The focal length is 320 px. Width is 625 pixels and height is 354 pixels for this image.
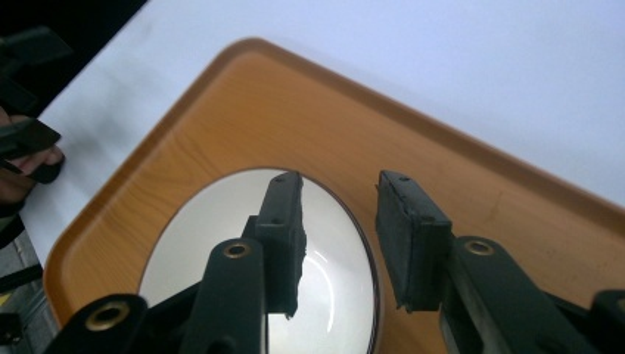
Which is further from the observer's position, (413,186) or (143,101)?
(143,101)

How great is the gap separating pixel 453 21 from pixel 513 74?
6.2 centimetres

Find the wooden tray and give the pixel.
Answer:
(242, 111)

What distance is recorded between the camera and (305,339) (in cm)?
17.6

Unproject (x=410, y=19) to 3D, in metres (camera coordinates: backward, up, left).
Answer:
(-0.242, 0.119, -0.075)

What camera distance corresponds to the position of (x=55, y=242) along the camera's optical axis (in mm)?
268

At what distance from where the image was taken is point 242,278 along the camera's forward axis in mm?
60

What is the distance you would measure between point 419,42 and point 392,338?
196mm

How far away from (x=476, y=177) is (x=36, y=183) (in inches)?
16.18

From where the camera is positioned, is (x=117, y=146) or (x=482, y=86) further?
(x=117, y=146)

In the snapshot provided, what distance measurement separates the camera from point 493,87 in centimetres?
19.9

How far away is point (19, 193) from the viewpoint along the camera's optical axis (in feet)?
1.053

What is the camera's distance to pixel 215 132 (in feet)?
0.871

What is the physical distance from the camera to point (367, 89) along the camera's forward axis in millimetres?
215

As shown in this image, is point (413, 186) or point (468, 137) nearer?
point (413, 186)

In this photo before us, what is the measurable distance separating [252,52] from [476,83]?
18.4 centimetres

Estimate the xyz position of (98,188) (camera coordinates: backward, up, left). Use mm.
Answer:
(-297, -10, 200)

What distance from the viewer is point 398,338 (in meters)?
0.162

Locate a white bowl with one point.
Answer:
(214, 244)
